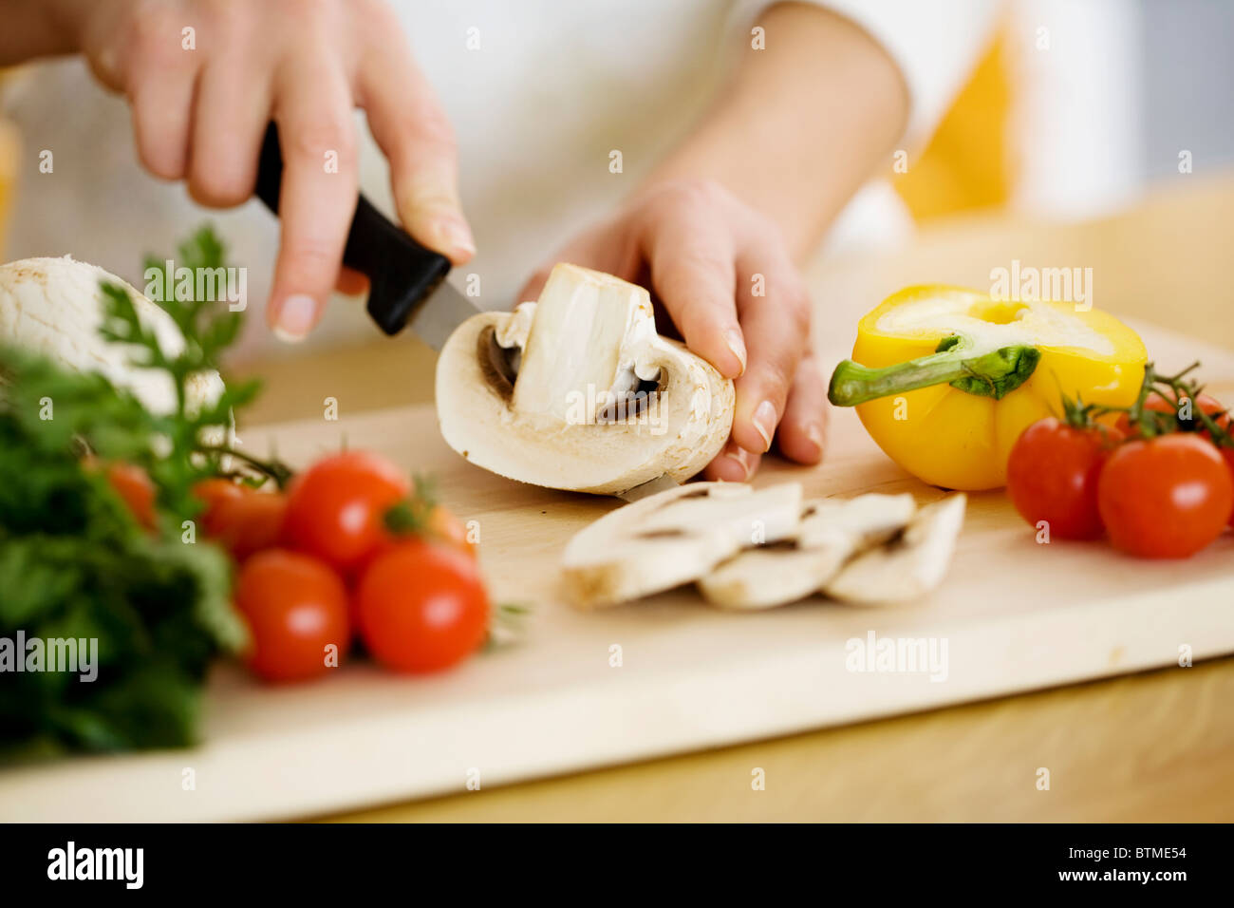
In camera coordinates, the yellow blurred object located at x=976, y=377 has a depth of 0.515 m.
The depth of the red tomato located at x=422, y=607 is 0.409 m.
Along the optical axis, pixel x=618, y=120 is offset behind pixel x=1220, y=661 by 0.282 m.
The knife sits 0.543 m from the camera.
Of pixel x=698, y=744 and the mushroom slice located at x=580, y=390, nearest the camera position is pixel x=698, y=744.
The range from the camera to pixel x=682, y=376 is 0.514 m.
